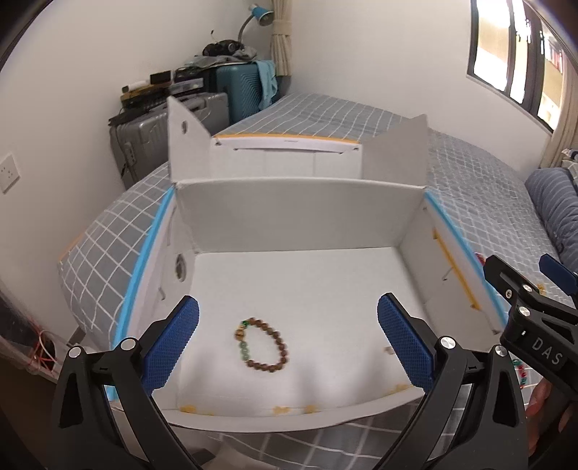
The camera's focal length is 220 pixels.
Query: Let me know the depth of the white box at [289, 216].
Result: The camera is 280 mm from the white box at [289, 216].
Query: Need depth of the surface at [99, 204] from the camera.
Result: Its depth is about 626 mm.
Query: distance from camera to the surface at [353, 167]?
Result: Maybe 474 mm.
Query: What depth does the camera see the surface at [410, 218] at?
Result: About 298 mm.
Query: Given the surface at [358, 96] and the surface at [273, 198], return the one closer to the camera.
Result: The surface at [273, 198] is closer to the camera.
Query: From where this photo was taken, how far away is the surface at [97, 200]?
Result: 610 mm.
